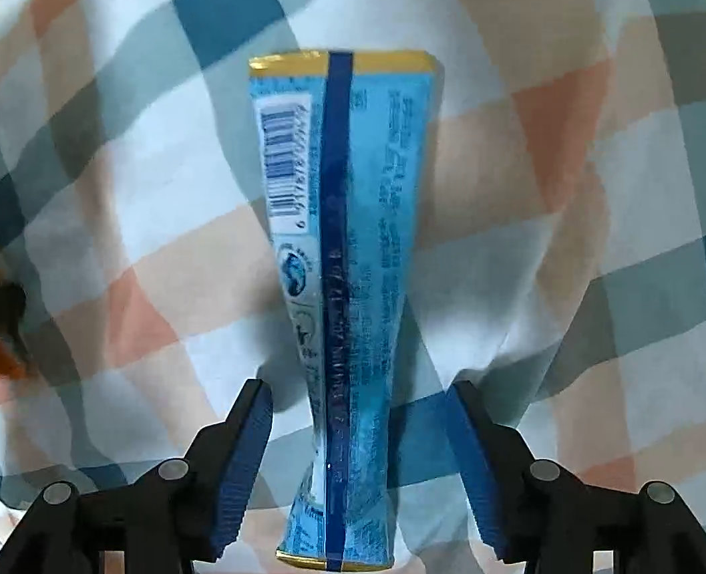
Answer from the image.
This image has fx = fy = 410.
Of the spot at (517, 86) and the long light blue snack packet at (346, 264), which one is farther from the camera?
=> long light blue snack packet at (346, 264)
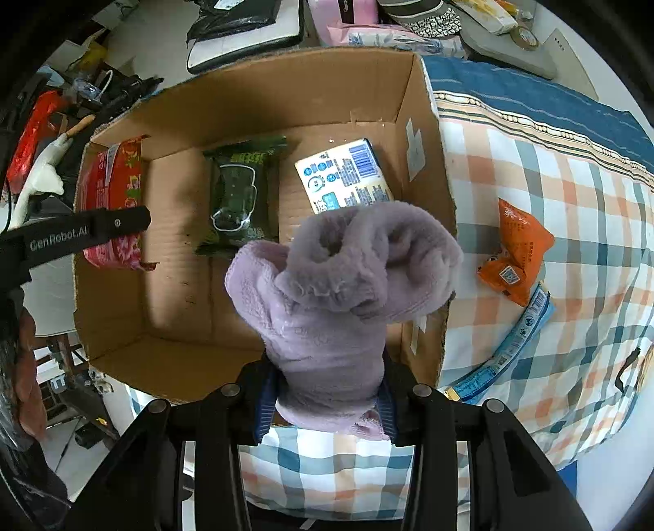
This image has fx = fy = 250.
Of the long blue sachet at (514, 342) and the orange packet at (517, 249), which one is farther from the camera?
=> long blue sachet
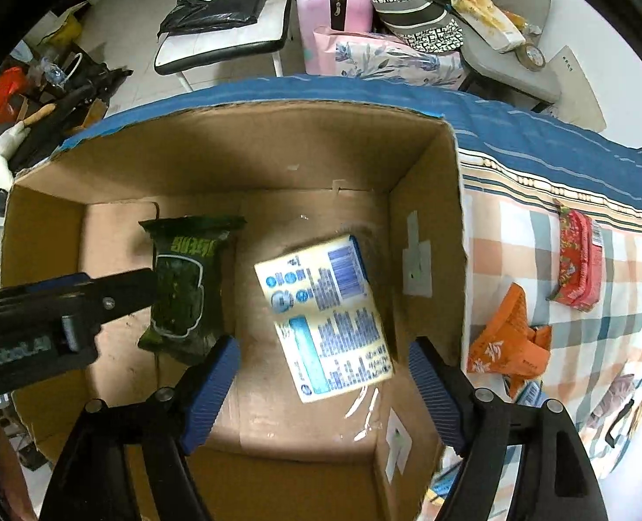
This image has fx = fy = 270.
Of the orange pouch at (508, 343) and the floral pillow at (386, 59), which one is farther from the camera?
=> floral pillow
